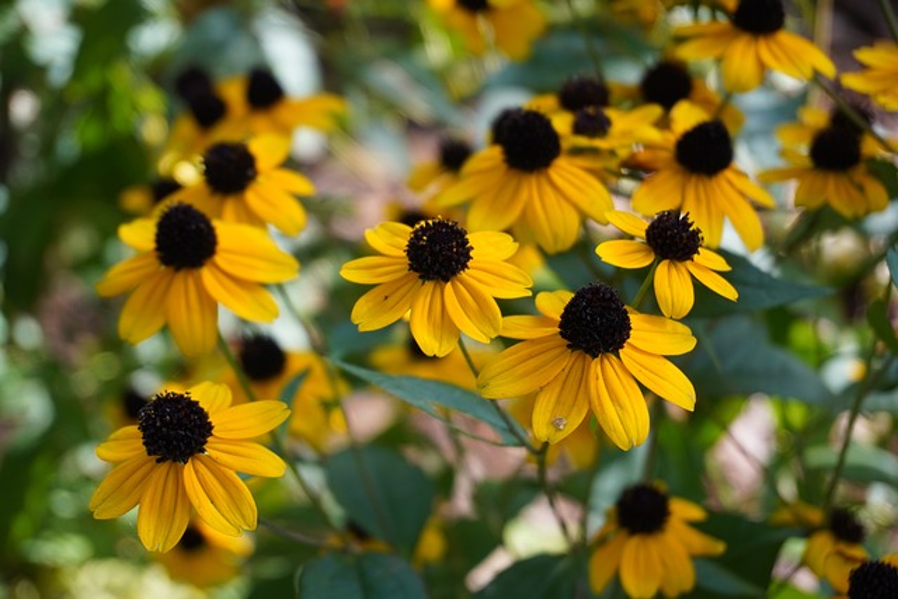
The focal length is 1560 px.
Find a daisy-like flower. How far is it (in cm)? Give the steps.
Pixel: (590, 365)
Endpoints: (491, 362), (688, 379)
Size in the image = √((688 − 491)² + (379 − 362)²) = 198 px
Actual size ≈ 4.0 cm
Distance = focal length × actual size / size in the image = 1560 × 4.0 / 198 = 31.5 cm
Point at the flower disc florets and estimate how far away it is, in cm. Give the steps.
Pixel: (174, 427)
Endpoints: (141, 413), (206, 441)
Size in the image = √((206 − 141)² + (441 − 413)²) = 71 px
Actual size ≈ 1.4 cm
Distance = focal length × actual size / size in the image = 1560 × 1.4 / 71 = 30.8 cm
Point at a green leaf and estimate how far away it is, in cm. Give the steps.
Pixel: (438, 399)
Endpoints: (333, 361), (525, 434)
Size in the image = √((525 − 333)² + (434 − 361)²) = 205 px
Actual size ≈ 4.4 cm
Distance = focal length × actual size / size in the image = 1560 × 4.4 / 205 = 33.5 cm
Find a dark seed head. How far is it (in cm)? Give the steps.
Pixel: (595, 321)
Endpoints: (594, 284), (595, 357)
Size in the image = √((595 − 594)² + (357 − 284)²) = 73 px
Actual size ≈ 1.5 cm
Distance = focal length × actual size / size in the image = 1560 × 1.5 / 73 = 32.1 cm
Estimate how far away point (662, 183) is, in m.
0.366
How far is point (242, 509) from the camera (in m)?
0.312
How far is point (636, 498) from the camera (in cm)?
36.4
